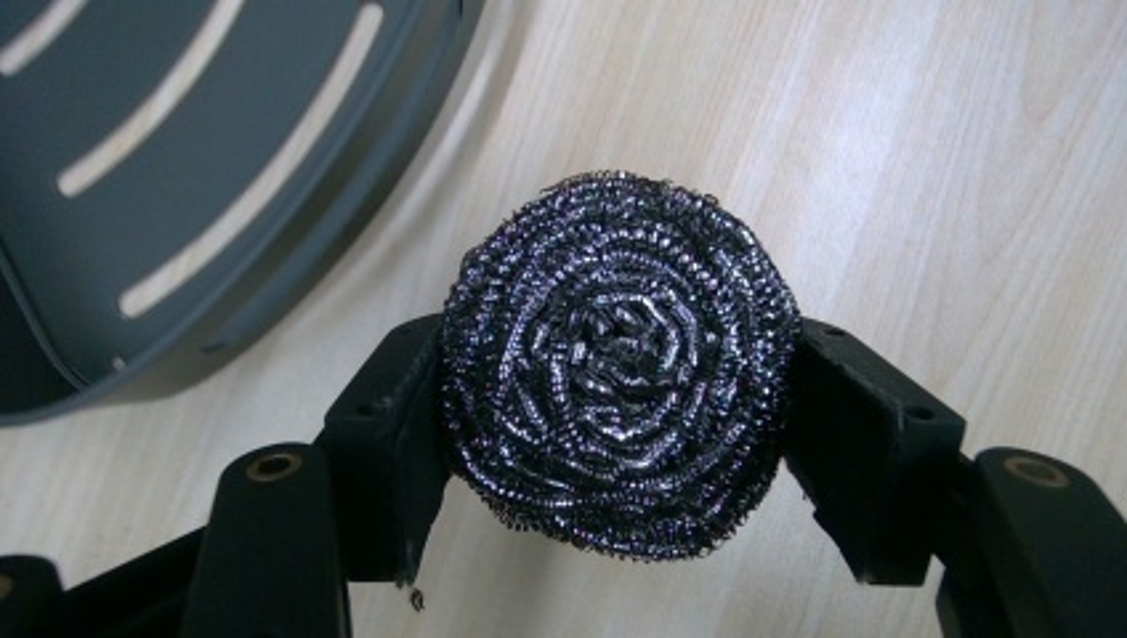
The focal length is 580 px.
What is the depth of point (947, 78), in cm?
17.0
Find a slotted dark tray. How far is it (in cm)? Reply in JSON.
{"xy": [99, 341], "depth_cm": 16.9}
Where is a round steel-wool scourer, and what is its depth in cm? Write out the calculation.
Location: (620, 317)
Endpoints: (587, 548), (643, 180)
Size in the image = √((643 − 587)² + (548 − 180)²) = 372 px
True size ≈ 5.5 cm
Distance from the camera = focal length × true size / size in the image = 580 × 5.5 / 372 = 8.6 cm
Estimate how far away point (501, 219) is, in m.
0.17
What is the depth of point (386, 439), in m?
0.07
